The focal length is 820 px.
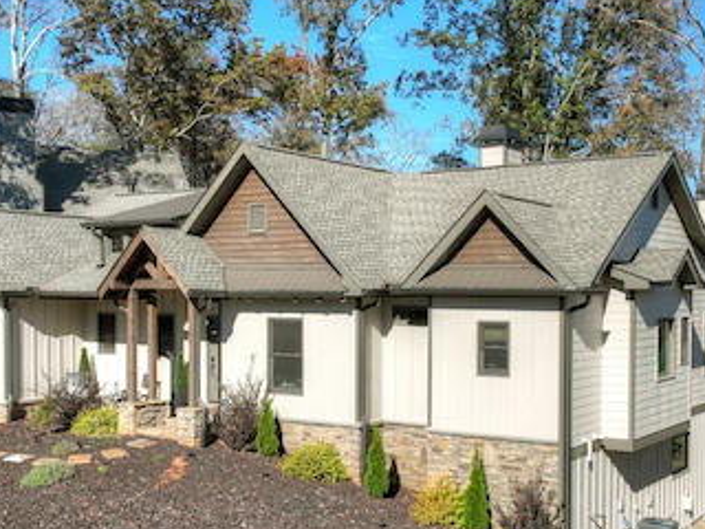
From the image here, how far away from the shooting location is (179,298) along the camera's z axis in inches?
716

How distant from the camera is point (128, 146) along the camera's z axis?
37.3 meters

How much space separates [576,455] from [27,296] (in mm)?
12782

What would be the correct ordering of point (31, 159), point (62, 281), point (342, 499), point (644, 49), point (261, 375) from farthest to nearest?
point (644, 49), point (31, 159), point (62, 281), point (261, 375), point (342, 499)

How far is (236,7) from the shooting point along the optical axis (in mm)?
34046

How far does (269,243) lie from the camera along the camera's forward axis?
16.9 metres

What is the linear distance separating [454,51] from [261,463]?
27261mm

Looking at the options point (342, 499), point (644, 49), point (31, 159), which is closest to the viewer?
point (342, 499)

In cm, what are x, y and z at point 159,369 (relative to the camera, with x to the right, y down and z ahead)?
(-442, 241, 1854)

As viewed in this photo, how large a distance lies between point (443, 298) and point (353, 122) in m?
21.6

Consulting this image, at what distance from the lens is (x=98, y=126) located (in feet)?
169

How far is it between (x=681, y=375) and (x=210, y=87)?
23011 mm

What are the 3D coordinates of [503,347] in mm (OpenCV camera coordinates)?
(2588, 1432, 13977)

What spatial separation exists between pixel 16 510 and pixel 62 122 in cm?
4266

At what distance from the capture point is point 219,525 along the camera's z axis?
1156 cm

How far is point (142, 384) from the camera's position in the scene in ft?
61.4

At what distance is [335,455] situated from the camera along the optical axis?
49.5 ft

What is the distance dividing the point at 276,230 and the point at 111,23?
21.0 meters

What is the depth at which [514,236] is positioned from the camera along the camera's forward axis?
14.0 meters

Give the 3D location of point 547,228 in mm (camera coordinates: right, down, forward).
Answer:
(3488, -629, 14753)

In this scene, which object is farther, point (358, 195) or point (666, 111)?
point (666, 111)

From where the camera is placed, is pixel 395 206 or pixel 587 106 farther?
pixel 587 106

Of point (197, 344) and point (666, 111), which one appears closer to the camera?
point (197, 344)
